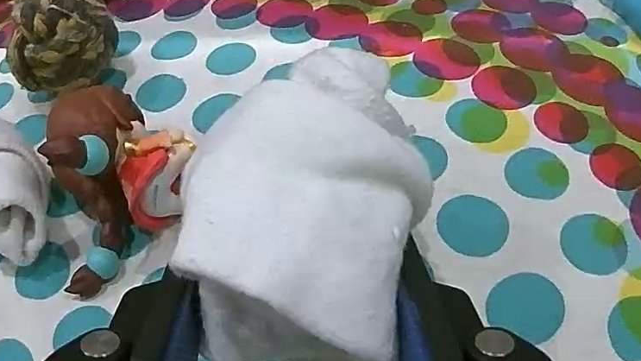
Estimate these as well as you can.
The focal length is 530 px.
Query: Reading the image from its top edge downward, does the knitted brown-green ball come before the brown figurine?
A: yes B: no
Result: A: yes
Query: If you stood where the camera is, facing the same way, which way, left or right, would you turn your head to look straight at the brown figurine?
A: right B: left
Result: B: left
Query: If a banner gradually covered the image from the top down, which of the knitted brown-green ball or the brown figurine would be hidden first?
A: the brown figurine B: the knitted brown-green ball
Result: B: the knitted brown-green ball
